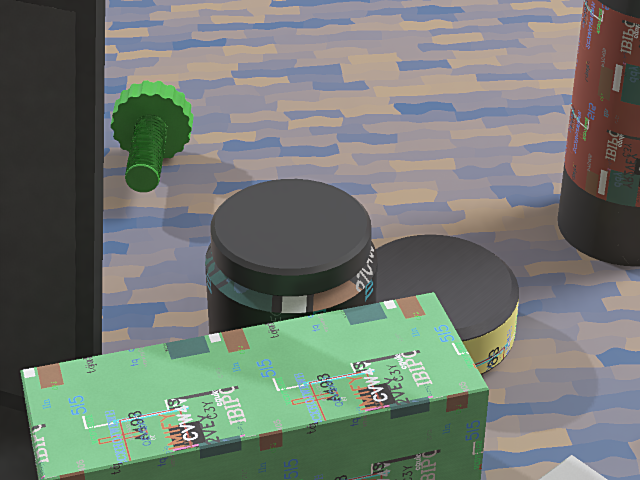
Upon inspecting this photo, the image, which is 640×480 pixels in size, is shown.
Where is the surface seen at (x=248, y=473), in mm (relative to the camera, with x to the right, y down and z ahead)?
(-28, 90, 566)

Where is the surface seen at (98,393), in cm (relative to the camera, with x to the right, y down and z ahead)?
(-8.7, 6.0, 57.4)

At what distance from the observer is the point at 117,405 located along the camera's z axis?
22.39 inches

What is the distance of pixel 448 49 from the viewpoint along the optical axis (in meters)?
0.99

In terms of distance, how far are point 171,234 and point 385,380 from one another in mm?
276

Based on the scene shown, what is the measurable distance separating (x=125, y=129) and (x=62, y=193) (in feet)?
0.79

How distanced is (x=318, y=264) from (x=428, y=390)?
0.08 metres

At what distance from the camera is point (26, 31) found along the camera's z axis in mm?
610

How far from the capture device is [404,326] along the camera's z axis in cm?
60.7

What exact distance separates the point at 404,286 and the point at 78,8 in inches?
8.98

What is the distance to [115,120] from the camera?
0.87m

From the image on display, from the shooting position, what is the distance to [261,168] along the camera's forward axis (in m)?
0.88

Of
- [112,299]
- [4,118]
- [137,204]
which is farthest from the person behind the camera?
[137,204]

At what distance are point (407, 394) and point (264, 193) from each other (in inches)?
5.21

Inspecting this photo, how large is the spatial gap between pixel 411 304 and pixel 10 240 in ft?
0.60

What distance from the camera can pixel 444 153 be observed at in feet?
2.93

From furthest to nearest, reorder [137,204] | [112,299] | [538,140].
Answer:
[538,140] → [137,204] → [112,299]

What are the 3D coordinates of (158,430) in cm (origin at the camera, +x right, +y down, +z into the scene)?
(-6.1, 7.2, 55.8)

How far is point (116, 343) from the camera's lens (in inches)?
29.62

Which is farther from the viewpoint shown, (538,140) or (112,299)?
(538,140)

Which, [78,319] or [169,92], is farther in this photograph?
[169,92]

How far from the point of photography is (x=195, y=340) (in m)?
0.60
